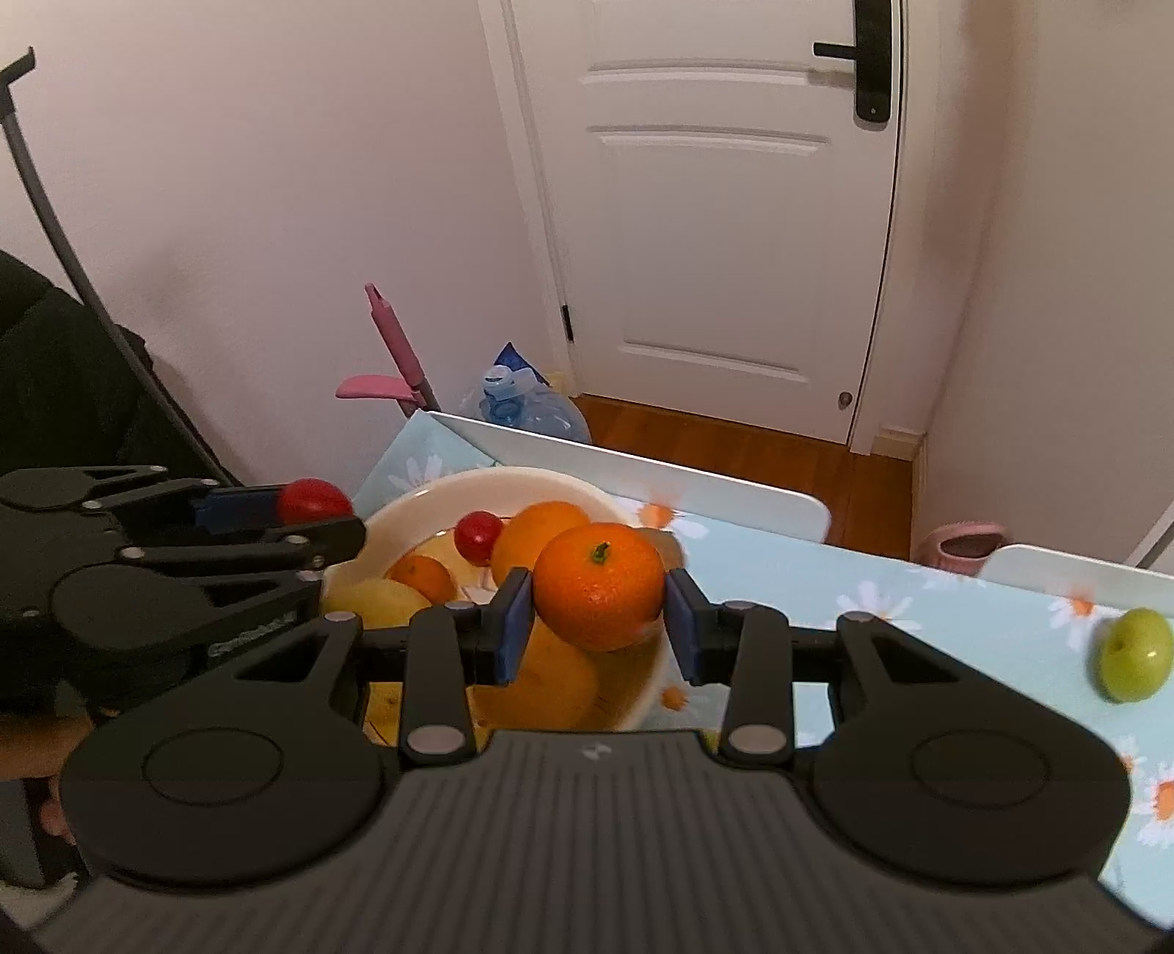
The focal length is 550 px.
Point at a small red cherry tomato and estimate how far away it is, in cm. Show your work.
Pixel: (477, 536)
Opposite edges: (466, 560), (485, 511)
Span in pixels = √((485 - 466)² + (560 - 511)²) = 53 px
True span ≈ 3.1 cm
Depth = focal length × true span / span in pixels = 550 × 3.1 / 53 = 32.2 cm
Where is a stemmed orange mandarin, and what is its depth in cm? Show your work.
Pixel: (599, 596)
Opposite edges: (533, 587), (665, 587)
Span in pixels = 665 - 533 = 132 px
True span ≈ 3.2 cm
Depth = focal length × true span / span in pixels = 550 × 3.2 / 132 = 13.3 cm
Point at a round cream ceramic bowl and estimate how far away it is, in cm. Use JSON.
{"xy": [432, 494], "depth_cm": 33.1}
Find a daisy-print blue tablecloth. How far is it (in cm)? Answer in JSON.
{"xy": [955, 610], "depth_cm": 25.4}
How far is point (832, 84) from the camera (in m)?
0.74
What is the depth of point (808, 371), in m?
1.23
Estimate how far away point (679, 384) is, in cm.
142.9
